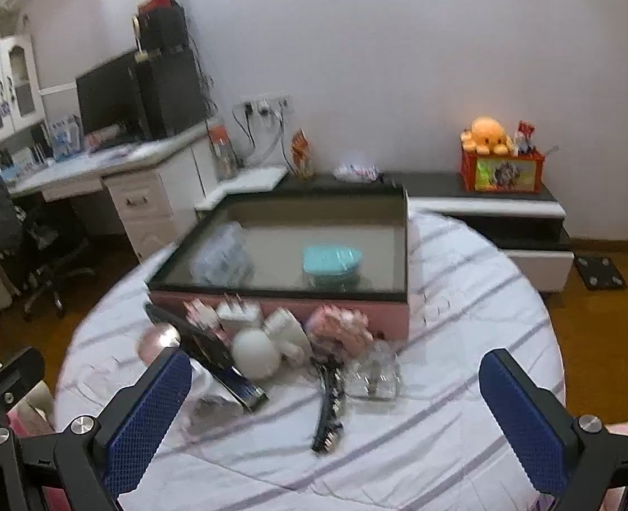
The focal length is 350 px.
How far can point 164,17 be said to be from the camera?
1.08m

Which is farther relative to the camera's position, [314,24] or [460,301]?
[314,24]

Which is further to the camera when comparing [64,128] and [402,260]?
[64,128]

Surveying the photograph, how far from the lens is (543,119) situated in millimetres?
1173

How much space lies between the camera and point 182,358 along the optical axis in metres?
0.10

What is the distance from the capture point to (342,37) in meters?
1.21

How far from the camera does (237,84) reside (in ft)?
4.66

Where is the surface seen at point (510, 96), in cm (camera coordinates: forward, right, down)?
(116.8, 81.8, -67.3)

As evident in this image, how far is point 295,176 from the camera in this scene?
156.3cm

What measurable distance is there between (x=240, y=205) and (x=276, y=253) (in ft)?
0.42

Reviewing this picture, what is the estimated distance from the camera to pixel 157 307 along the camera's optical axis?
336mm

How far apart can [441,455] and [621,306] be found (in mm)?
1506

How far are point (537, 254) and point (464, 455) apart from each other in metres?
1.15

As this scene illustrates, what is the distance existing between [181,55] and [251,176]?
657 millimetres

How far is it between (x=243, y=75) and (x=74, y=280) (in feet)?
5.42

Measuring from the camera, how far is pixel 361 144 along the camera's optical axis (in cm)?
145.8

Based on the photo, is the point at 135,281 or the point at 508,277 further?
the point at 135,281

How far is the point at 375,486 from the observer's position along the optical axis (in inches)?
7.74

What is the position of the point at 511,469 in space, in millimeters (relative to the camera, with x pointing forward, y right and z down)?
(181, 137, 153)

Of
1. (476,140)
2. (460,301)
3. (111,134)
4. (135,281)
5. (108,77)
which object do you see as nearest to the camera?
(460,301)

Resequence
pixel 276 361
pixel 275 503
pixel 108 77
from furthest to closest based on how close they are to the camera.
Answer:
1. pixel 108 77
2. pixel 276 361
3. pixel 275 503

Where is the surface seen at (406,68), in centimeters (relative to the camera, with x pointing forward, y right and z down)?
(122.7, 37.0, -76.6)

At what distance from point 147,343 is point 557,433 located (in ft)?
1.02
